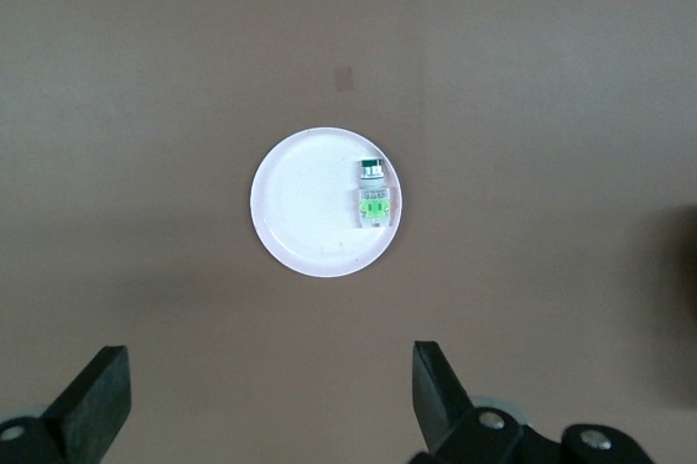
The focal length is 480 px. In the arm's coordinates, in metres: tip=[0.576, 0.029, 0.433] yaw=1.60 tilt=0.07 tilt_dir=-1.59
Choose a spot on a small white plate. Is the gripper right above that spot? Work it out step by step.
Small white plate: pixel (307, 180)
Where the gripper would land: (321, 192)
Offset right in the image ≈ -0.017 m
Offset up in the image ≈ 0.015 m
Image right, in the arm's axes = (cos(yaw), sin(yaw)) = (cos(1.60), sin(1.60)) = (-0.029, 1.000)
Image up, in the arm's axes = (-sin(yaw), cos(yaw)) = (-1.000, -0.029)
Move = offset right × image right + offset up × image up = -0.017 × (-0.029, 1.000) + 0.015 × (-1.000, -0.029) = (-0.015, -0.017) m
New position = tip + move = (0.576, 0.029) + (-0.015, -0.017) = (0.561, 0.012) m
Length of the move = √((-0.015)² + (-0.017)²) = 0.023 m
Lined up (within 0.02 m)? 0.023 ≥ 0.02, so no
